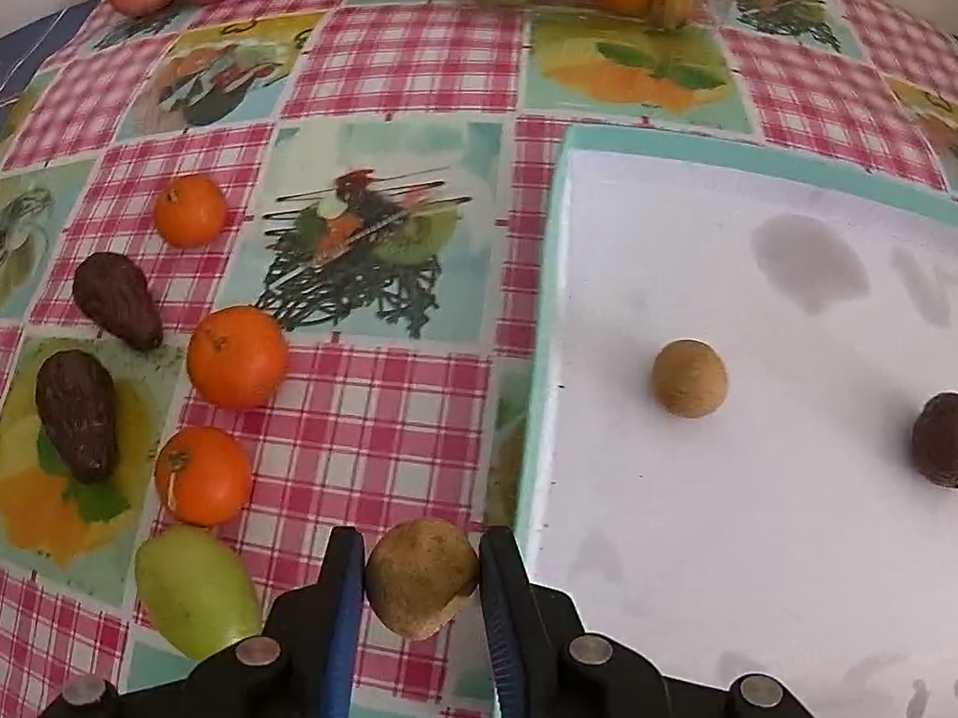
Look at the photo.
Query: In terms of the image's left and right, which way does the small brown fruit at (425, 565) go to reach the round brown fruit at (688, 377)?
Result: Right
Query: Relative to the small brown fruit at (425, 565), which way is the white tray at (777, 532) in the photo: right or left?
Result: Right
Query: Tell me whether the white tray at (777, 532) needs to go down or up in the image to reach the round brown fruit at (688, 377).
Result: Up
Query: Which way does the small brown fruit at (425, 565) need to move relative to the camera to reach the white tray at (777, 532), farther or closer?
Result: Farther
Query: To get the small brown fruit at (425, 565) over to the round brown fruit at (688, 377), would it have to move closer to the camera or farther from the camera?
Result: Farther
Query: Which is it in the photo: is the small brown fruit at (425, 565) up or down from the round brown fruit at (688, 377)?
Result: Down
